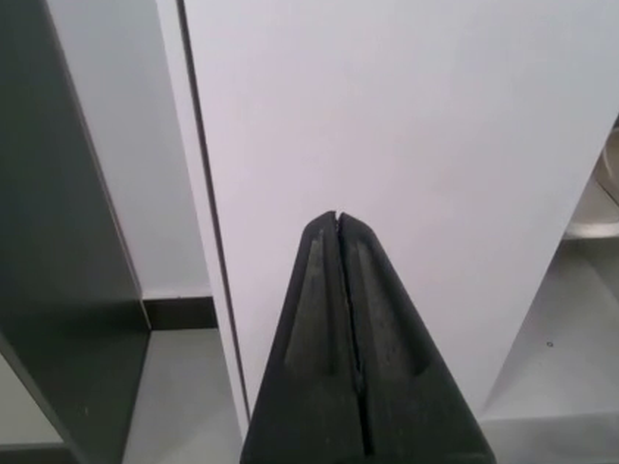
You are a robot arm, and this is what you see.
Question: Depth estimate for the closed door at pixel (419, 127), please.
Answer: 27.1 cm

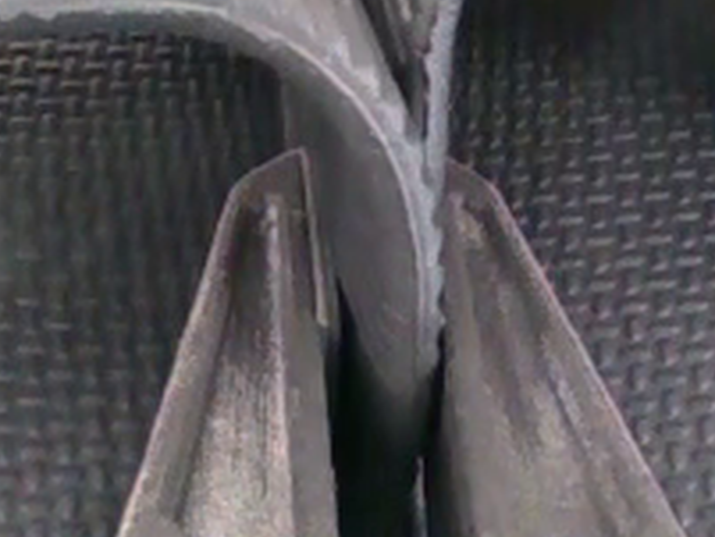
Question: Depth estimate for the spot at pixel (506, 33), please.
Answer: 18.8 cm

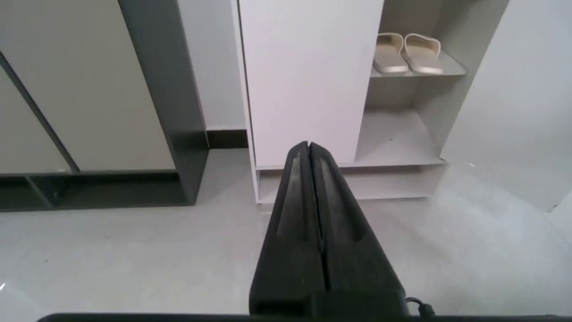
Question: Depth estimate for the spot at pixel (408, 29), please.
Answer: 74.4 cm

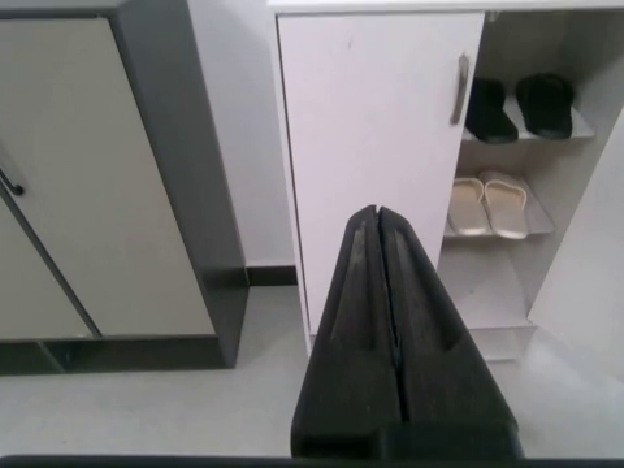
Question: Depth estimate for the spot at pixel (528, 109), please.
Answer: 65.9 cm

